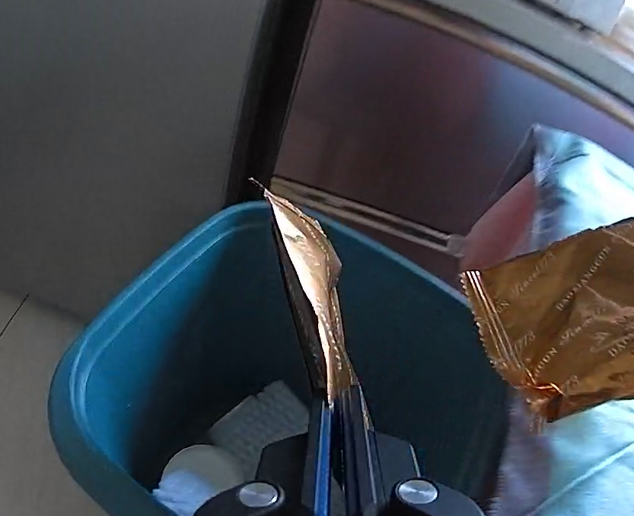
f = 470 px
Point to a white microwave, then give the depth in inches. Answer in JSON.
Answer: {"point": null, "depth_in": null}
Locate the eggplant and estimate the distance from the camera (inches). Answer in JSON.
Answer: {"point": null, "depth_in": null}
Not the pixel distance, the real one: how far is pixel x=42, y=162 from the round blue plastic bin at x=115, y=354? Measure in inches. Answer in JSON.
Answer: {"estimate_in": 23.3}
